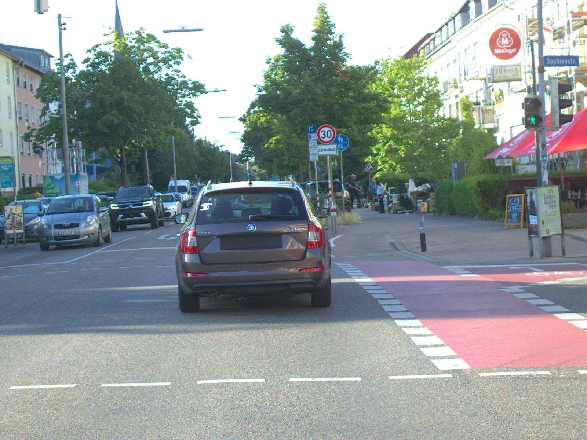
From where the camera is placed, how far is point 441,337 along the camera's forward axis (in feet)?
37.9

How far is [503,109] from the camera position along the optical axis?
72.3 metres

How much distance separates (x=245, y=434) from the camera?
7413mm

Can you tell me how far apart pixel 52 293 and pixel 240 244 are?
5741mm

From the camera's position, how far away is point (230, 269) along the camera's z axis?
12792mm

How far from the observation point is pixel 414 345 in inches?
436

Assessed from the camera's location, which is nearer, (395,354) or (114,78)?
(395,354)

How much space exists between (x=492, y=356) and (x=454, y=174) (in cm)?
3581

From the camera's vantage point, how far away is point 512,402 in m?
8.40

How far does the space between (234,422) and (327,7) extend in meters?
36.4

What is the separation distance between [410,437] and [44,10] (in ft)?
61.7

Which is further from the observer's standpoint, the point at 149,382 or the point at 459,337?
the point at 459,337

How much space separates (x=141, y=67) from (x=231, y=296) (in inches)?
2223

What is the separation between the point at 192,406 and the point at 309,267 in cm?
476

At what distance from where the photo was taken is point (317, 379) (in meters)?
9.49

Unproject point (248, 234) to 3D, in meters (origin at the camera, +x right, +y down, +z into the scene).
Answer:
(-0.47, 0.15, 12.93)

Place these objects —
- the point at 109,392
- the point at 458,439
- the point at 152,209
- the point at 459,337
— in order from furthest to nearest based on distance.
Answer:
the point at 152,209 > the point at 459,337 > the point at 109,392 > the point at 458,439

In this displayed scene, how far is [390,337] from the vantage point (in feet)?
38.4

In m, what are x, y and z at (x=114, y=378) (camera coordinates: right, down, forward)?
(-1.38, 1.21, 9.65)

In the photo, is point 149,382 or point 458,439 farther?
point 149,382

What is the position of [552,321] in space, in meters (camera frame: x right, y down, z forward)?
(2.56, 1.00, 12.44)

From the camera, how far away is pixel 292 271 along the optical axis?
12944 millimetres

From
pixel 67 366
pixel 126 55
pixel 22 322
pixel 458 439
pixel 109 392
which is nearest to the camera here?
pixel 458 439
